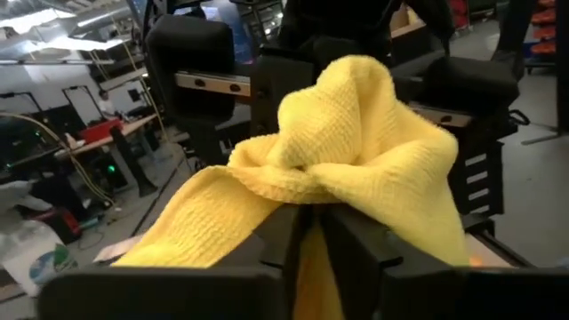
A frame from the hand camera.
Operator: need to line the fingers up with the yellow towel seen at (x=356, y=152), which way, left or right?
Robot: right
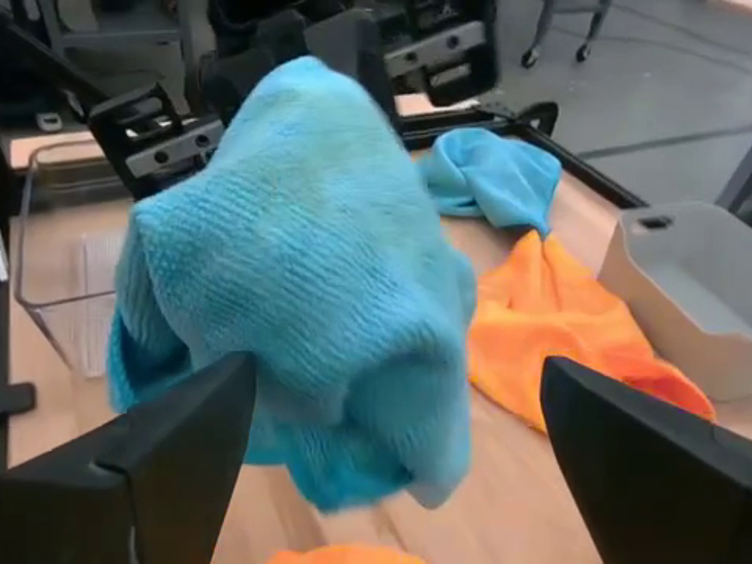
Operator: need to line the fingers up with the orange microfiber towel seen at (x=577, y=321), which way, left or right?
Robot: right
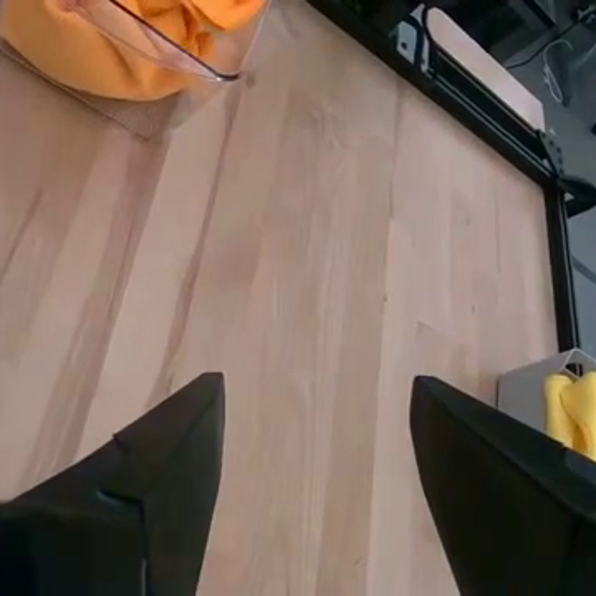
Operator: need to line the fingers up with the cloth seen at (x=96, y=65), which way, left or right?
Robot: left
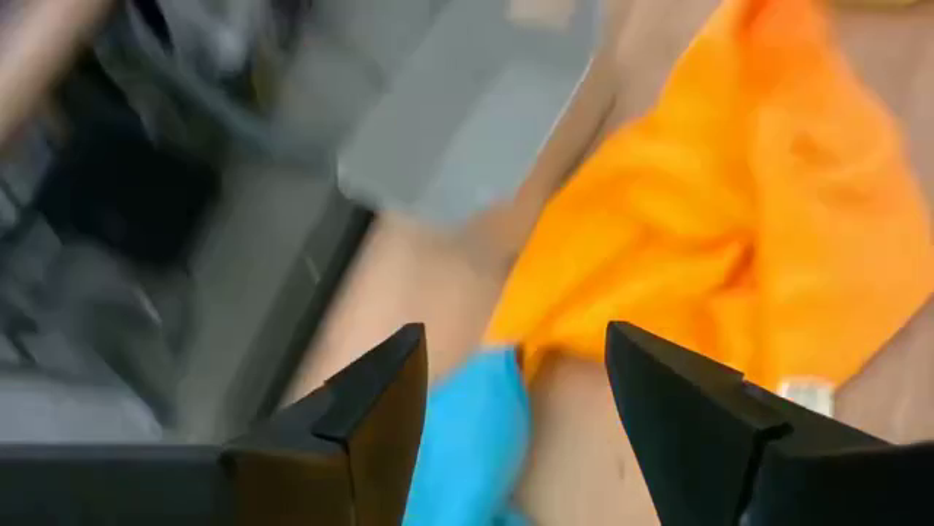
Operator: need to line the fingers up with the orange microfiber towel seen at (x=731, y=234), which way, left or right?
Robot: right
